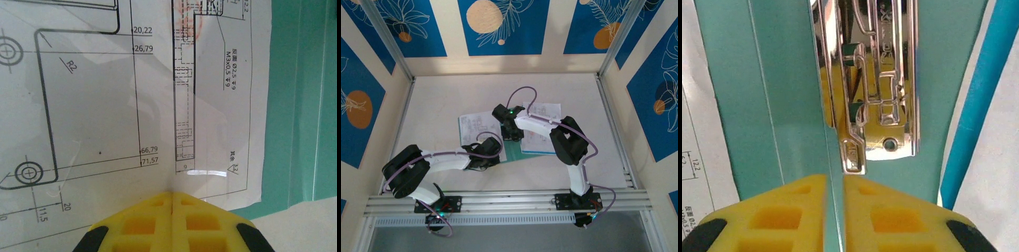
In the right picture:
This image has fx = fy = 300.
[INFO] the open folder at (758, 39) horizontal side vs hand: Left
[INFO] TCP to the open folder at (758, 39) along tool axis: 3 cm
